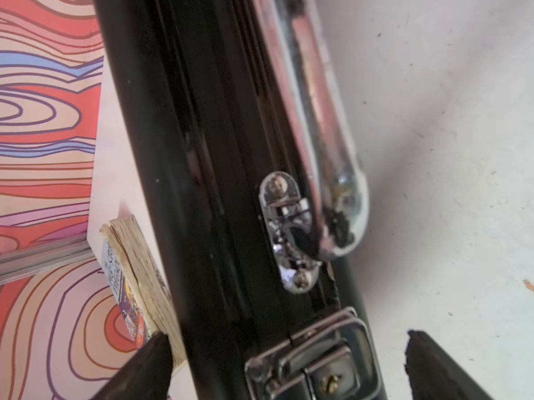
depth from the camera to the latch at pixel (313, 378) 89mm
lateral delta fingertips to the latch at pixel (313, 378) 9mm right
